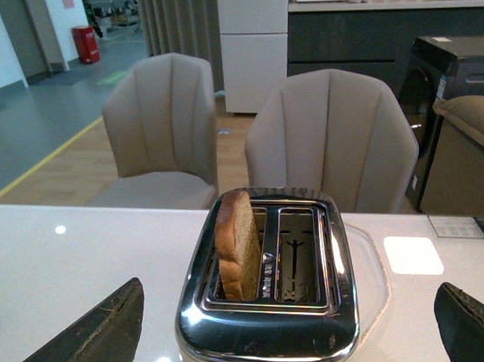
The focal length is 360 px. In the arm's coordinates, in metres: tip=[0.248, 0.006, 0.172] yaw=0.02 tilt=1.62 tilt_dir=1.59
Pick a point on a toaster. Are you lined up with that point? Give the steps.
Toaster: at (268, 339)
Spot straight below the gripper: below the picture
Gap right in the picture ≈ -0.006 m
Gap up in the picture ≈ 0.116 m
Picture right, in the arm's axes = (cos(yaw), sin(yaw)) = (cos(0.02), sin(0.02)) = (1.000, 0.020)
Picture up, in the arm's axes = (-sin(yaw), cos(yaw)) = (-0.020, 1.000)
Move = gap right · picture right + gap up · picture up = -0.006 · (1.000, 0.020) + 0.116 · (-0.020, 1.000) = (-0.008, 0.116) m
Target = tip + move = (0.248, 0.006) + (-0.008, 0.116) = (0.240, 0.122) m
Length of the move = √((-0.008)² + 0.116²) = 0.116 m
Lined up (within 0.02 m)? 0.116 ≥ 0.02, so no
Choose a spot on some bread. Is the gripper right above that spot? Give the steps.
Bread: at (239, 245)
Spot straight below the gripper: below the picture
Gap right in the picture ≈ -0.031 m
Gap up in the picture ≈ 0.205 m
Picture right, in the arm's axes = (cos(yaw), sin(yaw)) = (cos(0.02), sin(0.02)) = (1.000, 0.020)
Picture up, in the arm's axes = (-sin(yaw), cos(yaw)) = (-0.020, 1.000)
Move = gap right · picture right + gap up · picture up = -0.031 · (1.000, 0.020) + 0.205 · (-0.020, 1.000) = (-0.035, 0.204) m
Target = tip + move = (0.248, 0.006) + (-0.035, 0.204) = (0.213, 0.210) m
Length of the move = √((-0.035)² + 0.204²) = 0.207 m
Lined up (within 0.02 m)? 0.207 ≥ 0.02, so no
